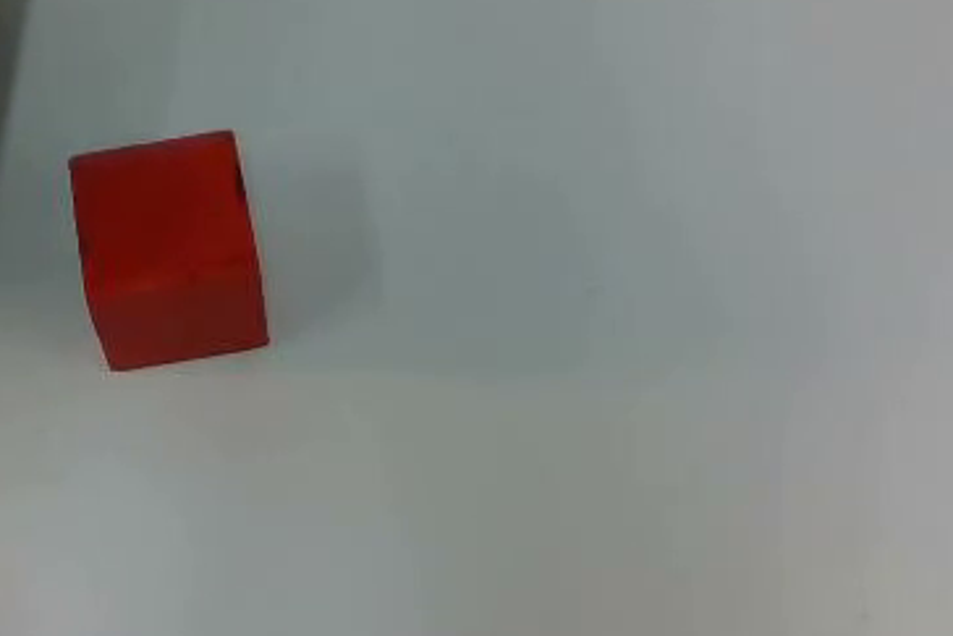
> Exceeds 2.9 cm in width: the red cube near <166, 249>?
Yes.
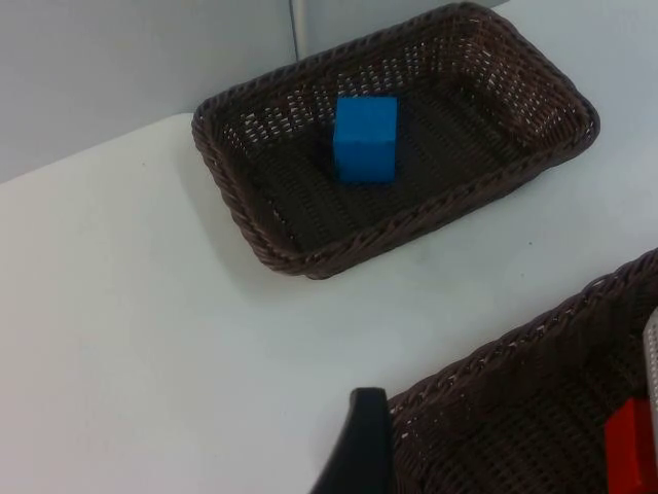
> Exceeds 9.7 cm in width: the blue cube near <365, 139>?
No.
